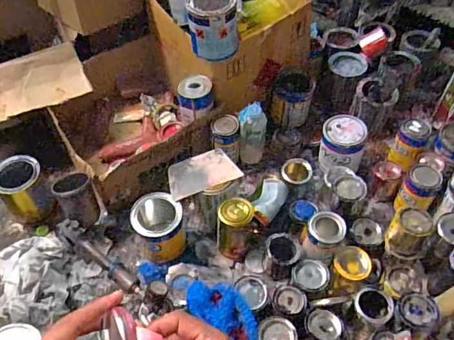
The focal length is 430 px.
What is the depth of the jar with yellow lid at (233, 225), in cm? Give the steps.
Edge pixels: (237, 197), (233, 260)
Actual size ≈ 13.7 cm
Size in pixels = √((237 − 233)² + (260 − 197)²) = 63 px
Depth = focal length × actual size / size in pixels = 430 × 13.7 / 63 = 93.5 cm
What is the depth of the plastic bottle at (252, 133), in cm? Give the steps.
Edge pixels: (251, 103), (254, 164)
Actual size ≈ 14.8 cm
Size in pixels = √((254 − 251)² + (164 − 103)²) = 61 px
Depth = focal length × actual size / size in pixels = 430 × 14.8 / 61 = 104.3 cm
